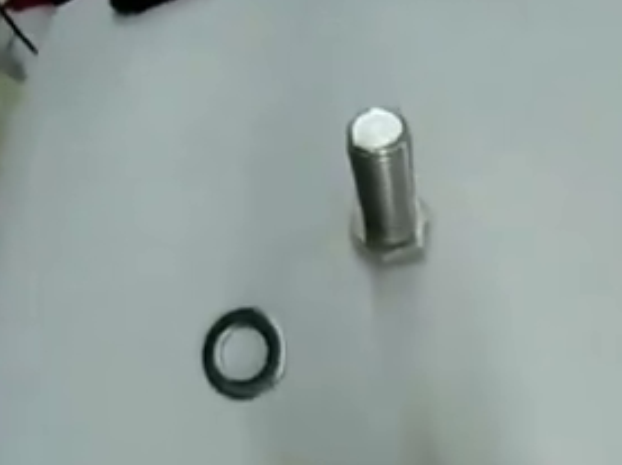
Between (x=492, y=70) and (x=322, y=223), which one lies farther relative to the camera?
(x=492, y=70)

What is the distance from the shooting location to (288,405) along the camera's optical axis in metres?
0.168

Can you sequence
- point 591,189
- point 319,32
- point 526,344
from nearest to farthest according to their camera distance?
point 526,344 → point 591,189 → point 319,32

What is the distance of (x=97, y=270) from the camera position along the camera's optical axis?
8.55 inches

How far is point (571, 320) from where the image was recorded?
15.7 cm

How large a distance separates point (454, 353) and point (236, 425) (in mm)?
86

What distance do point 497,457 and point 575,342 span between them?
5.3cm

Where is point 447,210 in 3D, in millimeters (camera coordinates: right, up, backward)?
(55, 10, -189)

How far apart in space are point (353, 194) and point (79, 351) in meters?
0.145

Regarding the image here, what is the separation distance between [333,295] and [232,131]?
0.339 feet

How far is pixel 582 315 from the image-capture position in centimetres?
15.6

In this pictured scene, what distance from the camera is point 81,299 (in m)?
0.212

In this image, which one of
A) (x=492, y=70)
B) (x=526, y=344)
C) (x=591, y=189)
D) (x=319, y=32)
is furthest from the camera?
(x=319, y=32)

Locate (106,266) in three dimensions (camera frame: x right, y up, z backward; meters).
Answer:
(-0.100, -0.013, -0.217)

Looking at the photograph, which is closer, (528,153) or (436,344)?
(436,344)

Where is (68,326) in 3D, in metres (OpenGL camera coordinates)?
(-0.121, -0.039, -0.208)

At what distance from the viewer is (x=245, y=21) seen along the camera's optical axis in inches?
10.97

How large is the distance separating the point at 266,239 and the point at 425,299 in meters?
0.072

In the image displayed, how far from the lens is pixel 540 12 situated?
0.239 meters

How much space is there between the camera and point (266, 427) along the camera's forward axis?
0.166m

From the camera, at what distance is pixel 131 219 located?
0.740 feet

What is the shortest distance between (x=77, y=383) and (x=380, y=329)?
0.463ft

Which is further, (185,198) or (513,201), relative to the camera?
(185,198)
